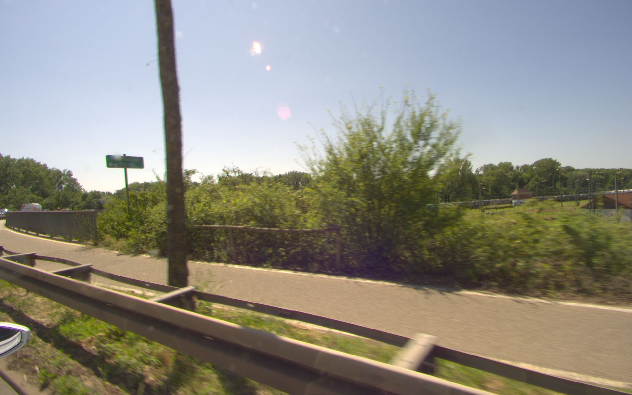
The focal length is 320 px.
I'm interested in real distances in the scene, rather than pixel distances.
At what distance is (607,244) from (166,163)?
576 cm

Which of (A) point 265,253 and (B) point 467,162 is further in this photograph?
(A) point 265,253

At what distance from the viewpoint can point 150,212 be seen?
8.88 meters

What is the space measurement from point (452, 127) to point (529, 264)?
2346 millimetres

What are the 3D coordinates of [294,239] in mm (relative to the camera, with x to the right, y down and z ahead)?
(-449, 689, 6456)

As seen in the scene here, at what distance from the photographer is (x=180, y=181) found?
342 cm

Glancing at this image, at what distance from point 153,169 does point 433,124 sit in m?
8.30

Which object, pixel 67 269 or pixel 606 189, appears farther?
pixel 67 269

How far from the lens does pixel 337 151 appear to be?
5.98 metres

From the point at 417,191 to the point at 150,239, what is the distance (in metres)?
7.06

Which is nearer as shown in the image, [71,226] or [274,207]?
[274,207]

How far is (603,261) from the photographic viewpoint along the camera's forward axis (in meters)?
4.13

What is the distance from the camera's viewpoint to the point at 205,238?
7609 millimetres

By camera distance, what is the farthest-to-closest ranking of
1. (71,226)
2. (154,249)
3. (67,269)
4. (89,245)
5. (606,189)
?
(71,226), (89,245), (154,249), (67,269), (606,189)

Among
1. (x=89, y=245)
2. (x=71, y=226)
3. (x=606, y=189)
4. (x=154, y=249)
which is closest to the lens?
(x=606, y=189)

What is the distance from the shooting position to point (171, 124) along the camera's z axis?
11.0 ft

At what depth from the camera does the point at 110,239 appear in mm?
8473

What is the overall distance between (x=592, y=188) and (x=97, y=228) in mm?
96784

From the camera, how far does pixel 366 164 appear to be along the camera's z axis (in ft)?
18.0

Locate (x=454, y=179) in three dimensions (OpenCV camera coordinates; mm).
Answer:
(2386, -403, 5568)

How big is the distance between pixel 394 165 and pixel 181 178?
3840mm

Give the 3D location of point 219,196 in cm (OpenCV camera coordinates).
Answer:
(-273, -20, 912)

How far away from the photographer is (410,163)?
5.36 m
